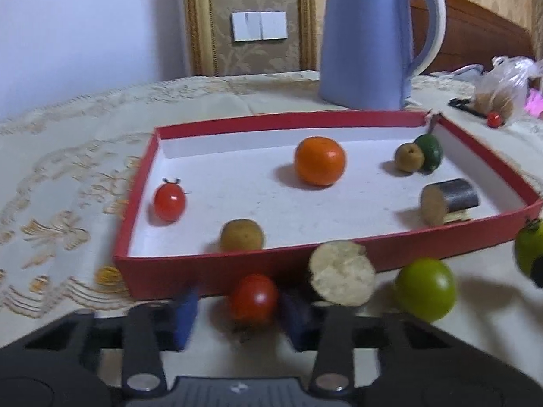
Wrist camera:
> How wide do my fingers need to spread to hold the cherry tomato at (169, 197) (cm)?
2.3 cm.
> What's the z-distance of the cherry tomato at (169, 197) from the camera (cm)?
22.2 cm.
